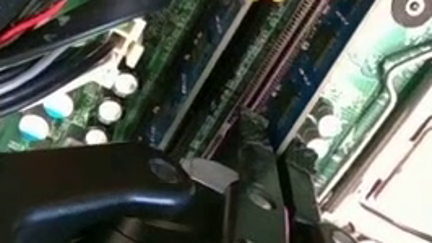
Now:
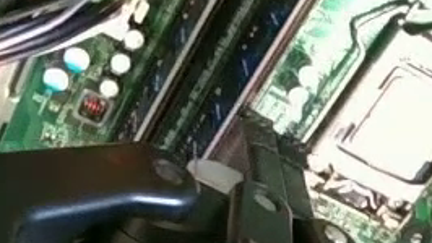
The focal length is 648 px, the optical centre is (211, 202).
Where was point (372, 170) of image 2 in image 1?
[399, 230]
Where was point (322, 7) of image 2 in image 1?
[347, 47]
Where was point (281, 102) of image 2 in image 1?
hidden
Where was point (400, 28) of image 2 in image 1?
out of view
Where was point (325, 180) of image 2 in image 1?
hidden
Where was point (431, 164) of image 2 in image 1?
out of view
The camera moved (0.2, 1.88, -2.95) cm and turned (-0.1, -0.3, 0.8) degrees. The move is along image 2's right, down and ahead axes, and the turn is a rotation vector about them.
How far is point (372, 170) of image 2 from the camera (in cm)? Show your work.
In image 1: (399, 230)
Lens distortion: small
Without the rotation = (399, 230) rotated by (0.1, 0.3, -0.8) degrees = (403, 226)
Shift in y = 226 − 170 = 56 px
Pixels from centre = 226 − 202 = 24 px
Depth = (focal length × move down − pixels from centre × move ahead) / shift = (648 × 1.88 − 24 × (-2.95)) / 56 = (1218.24 − (-70.8)) / 56 = 1289.04 / 56 = 23.0 cm
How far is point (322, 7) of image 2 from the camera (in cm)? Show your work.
In image 1: (347, 47)
Lens distortion: small
Without the rotation = (347, 47) rotated by (0.1, 0.3, -0.8) degrees = (348, 44)
Shift in y = 44 − 7 = 37 px
Pixels from centre = 44 − 202 = -158 px
Depth = (focal length × move down − pixels from centre × move ahead) / shift = (648 × 1.88 − (-158) × (-2.95)) / 37 = (1218.24 − 466.1) / 37 = 752.14 / 37 = 20.3 cm
